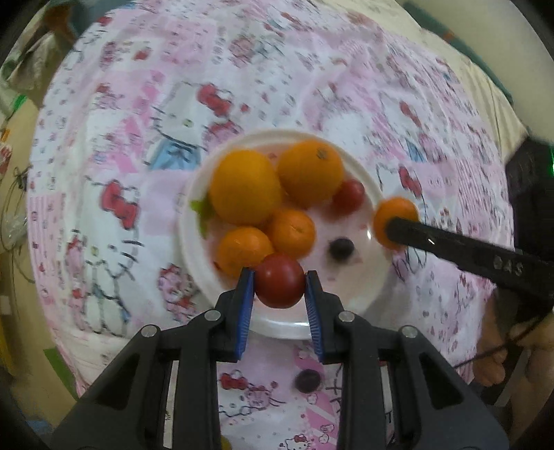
Which is closer to where the photo was taken from, the spot at column 452, row 225 or the spot at column 431, row 339? -> the spot at column 431, row 339
How far is the spot at column 101, row 147 away from the spot at column 352, row 317? -> ~23.9cm
depth of the spot at column 283, row 87 -> ~23.4cm
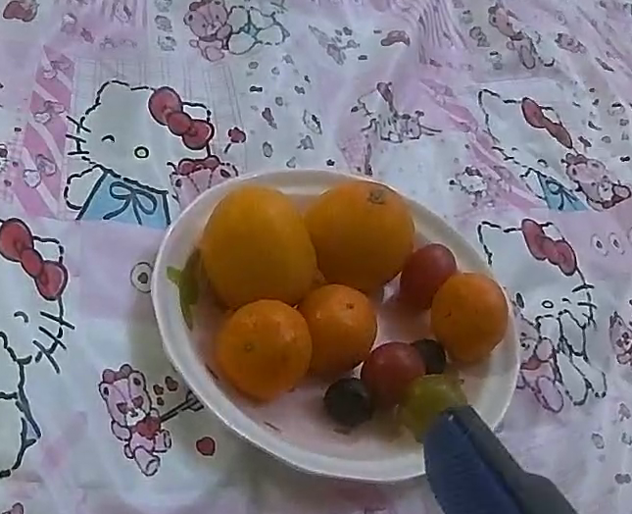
Which is closer to where the photo was taken from, the spot at column 554, row 189 or the spot at column 153, row 344? -> the spot at column 153, row 344
How far is the spot at column 134, row 279 away from the spot at column 43, row 226? -> ~5.6cm
depth of the spot at column 43, row 226 -> ~28.8cm
